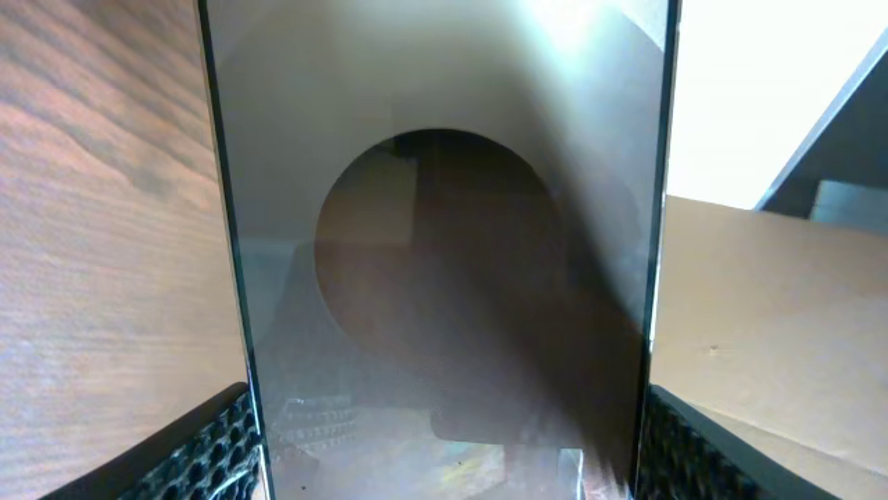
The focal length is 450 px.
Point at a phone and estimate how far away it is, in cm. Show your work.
Location: (441, 127)
Opposite edges: (232, 250), (658, 250)
Apparent span = 658 - 232 = 426 px
Actual span ≈ 8.1 cm
Depth = focal length · actual span / apparent span = 450 · 8.1 / 426 = 8.6 cm
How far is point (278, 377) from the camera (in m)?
0.09
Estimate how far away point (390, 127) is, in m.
0.08
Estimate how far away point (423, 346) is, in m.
0.09
